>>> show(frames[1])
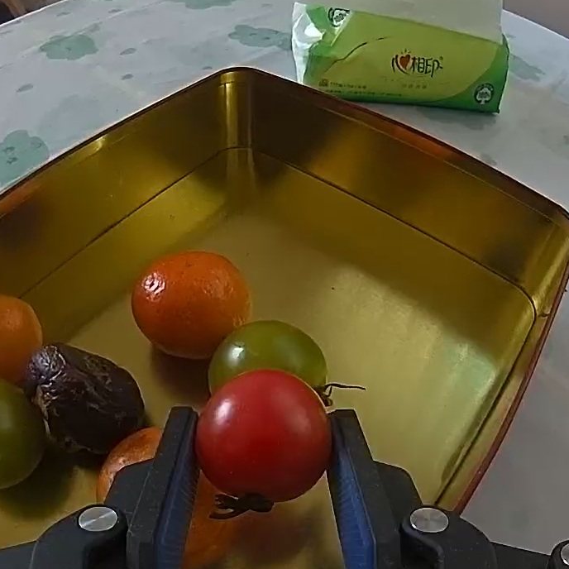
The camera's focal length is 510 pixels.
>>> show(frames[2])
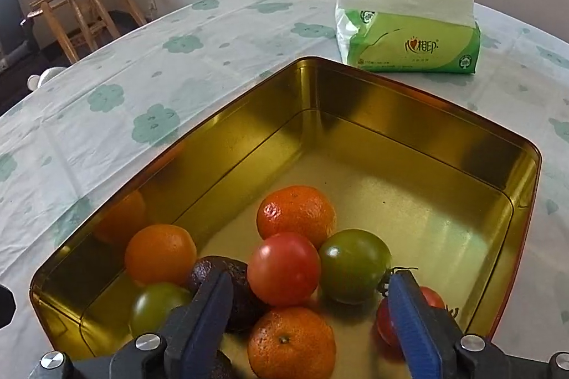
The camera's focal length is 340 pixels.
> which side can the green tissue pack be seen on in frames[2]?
right
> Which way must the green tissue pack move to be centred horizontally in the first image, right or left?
left
